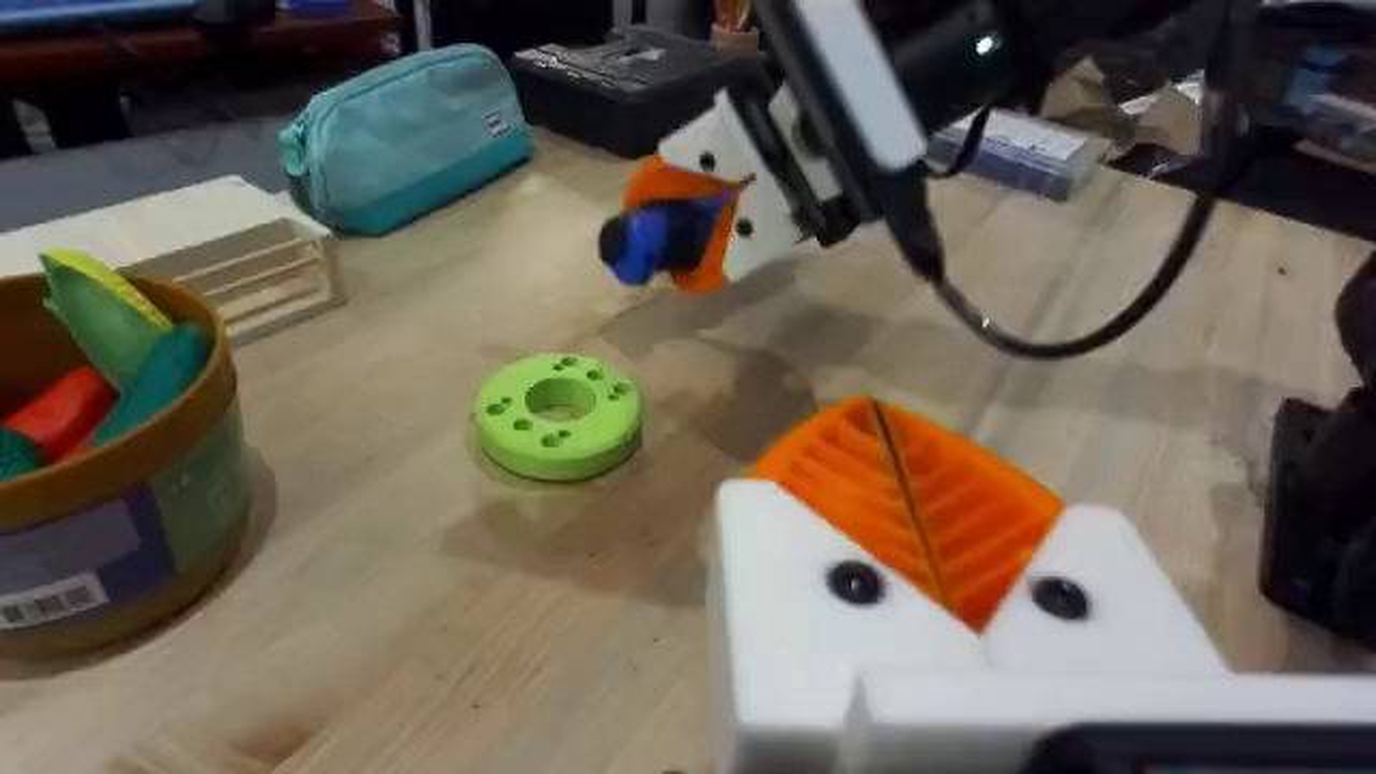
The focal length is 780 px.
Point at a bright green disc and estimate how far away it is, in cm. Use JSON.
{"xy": [555, 405], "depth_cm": 43.9}
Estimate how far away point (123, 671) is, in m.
0.296
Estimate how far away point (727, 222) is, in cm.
44.5
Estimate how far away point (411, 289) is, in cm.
52.7
